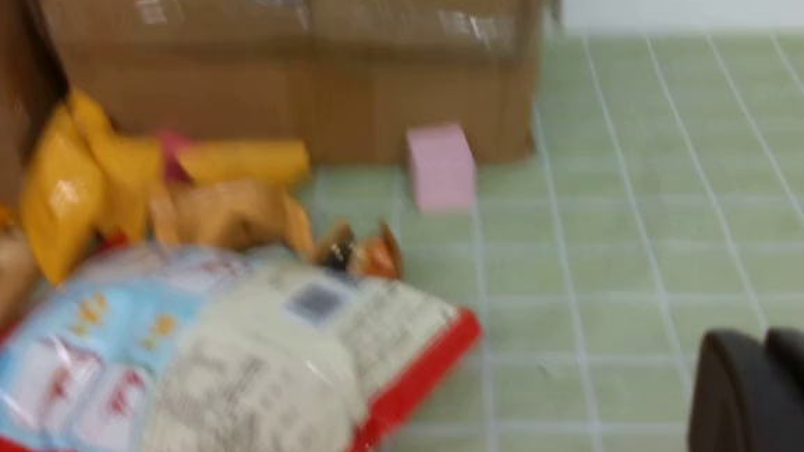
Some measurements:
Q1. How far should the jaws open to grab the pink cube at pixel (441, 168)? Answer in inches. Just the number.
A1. 1.7

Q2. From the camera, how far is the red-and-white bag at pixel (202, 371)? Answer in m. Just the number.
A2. 0.354

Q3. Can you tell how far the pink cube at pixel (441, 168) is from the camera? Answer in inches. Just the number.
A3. 20.2

